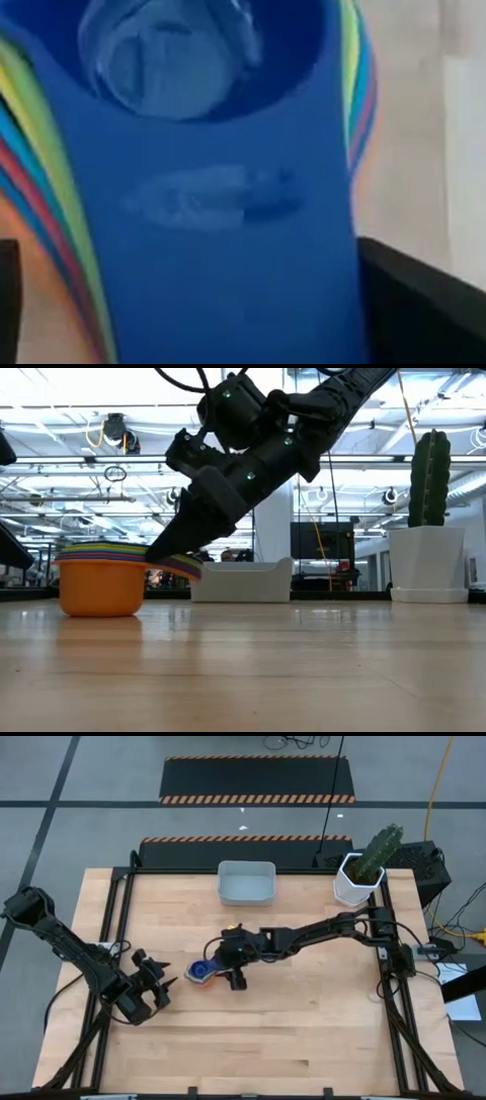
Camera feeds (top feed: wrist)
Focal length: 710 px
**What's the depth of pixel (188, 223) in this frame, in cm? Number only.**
9

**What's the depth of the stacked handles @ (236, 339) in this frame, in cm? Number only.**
9

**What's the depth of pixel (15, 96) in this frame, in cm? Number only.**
10

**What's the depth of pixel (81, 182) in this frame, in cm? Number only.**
9

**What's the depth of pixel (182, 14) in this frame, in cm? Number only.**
12

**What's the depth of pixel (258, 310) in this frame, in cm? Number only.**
9

